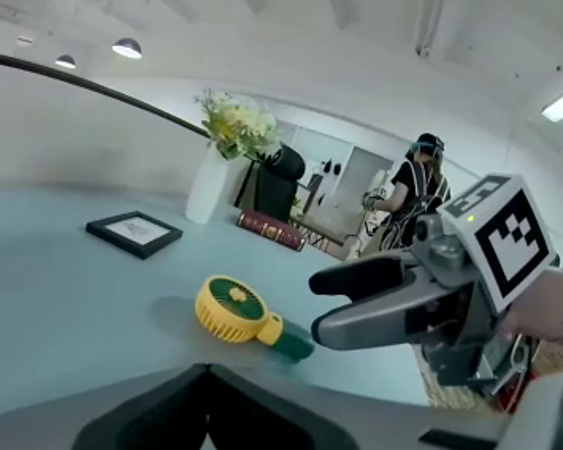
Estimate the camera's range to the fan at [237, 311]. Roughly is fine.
0.2 metres
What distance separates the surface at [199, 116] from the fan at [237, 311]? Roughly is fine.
4.2 metres
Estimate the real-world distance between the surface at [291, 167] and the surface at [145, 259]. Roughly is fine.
1.2 metres
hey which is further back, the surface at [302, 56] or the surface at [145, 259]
the surface at [302, 56]
